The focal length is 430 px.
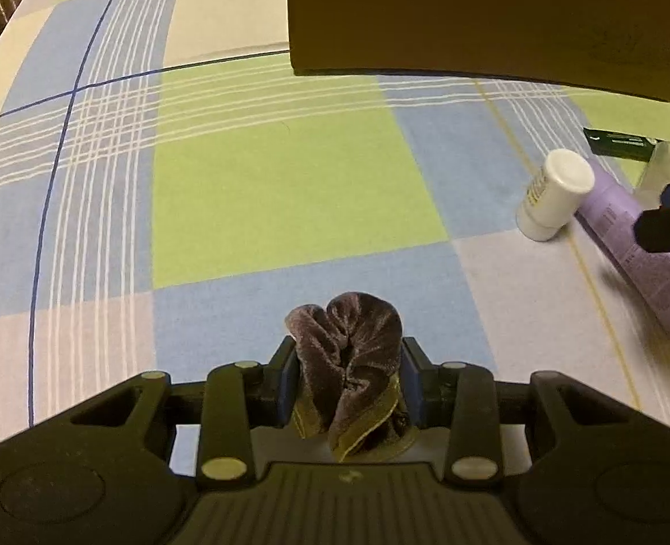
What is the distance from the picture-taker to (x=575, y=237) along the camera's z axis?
0.697 ft

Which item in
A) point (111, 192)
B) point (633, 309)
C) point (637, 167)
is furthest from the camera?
point (637, 167)

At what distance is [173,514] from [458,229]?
0.19 m

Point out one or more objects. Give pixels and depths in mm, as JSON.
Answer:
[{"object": "purple-brown velvet scrunchie", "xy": [352, 354], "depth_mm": 139}]

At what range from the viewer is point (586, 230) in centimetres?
21.4

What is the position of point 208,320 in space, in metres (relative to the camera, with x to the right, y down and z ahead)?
(-0.057, 0.022, 0.188)

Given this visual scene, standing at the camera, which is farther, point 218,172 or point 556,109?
point 556,109

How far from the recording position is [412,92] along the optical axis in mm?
259

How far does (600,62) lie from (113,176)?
0.35m

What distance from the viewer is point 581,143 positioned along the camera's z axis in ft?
0.81

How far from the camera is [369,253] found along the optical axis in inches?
8.10

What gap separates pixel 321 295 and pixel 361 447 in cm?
8.2

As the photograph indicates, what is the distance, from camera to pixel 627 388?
6.83 inches

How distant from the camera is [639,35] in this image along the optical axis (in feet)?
0.71

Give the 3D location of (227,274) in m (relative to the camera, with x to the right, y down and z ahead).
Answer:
(-0.051, 0.001, 0.199)

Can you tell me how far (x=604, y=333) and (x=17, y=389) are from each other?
29.9 cm

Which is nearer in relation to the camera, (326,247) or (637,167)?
(326,247)

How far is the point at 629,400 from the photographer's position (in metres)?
0.17
